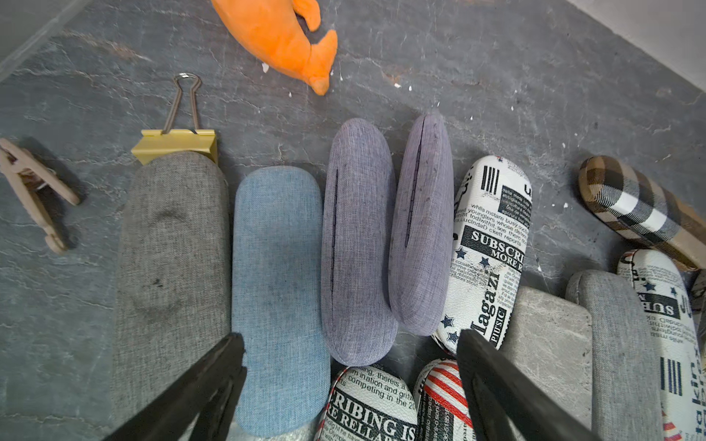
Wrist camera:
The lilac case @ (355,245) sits 6.5 cm from the gripper's fingertips.
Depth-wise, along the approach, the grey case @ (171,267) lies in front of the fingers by 5.8 cm.
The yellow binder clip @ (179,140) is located 19.2 cm from the end effector's fingertips.
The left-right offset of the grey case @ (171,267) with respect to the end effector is 11.0 cm to the left.
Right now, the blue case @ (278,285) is 7.7 cm from the gripper tips.
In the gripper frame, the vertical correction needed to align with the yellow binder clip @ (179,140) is 4.7 cm up.
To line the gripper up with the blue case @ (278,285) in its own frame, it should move 4.7 cm to the left and 2.2 cm down.
